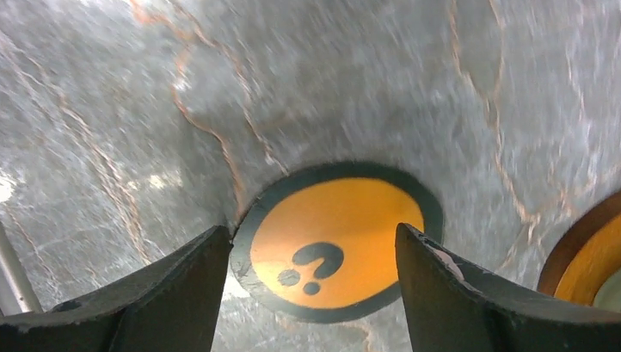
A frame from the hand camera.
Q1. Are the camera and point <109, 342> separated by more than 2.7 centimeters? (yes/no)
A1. Yes.

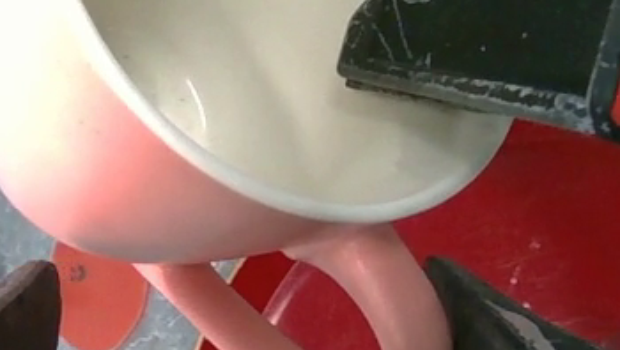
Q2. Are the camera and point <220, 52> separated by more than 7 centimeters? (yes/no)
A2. Yes.

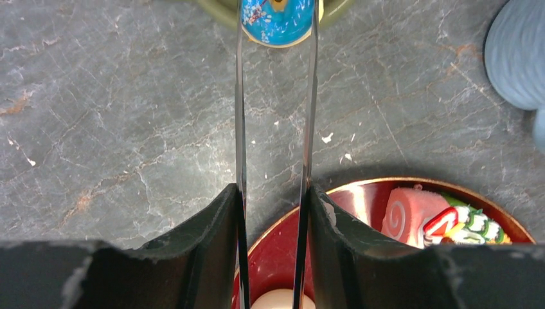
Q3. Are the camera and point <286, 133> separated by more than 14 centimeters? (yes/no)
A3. Yes.

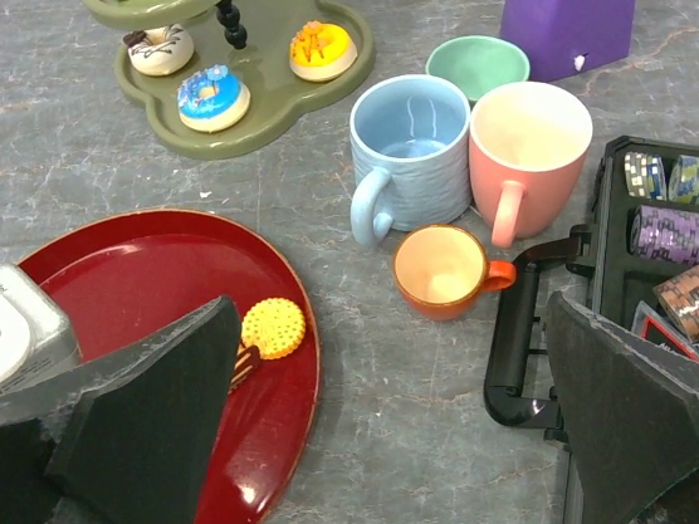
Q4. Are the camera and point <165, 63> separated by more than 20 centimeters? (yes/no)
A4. Yes.

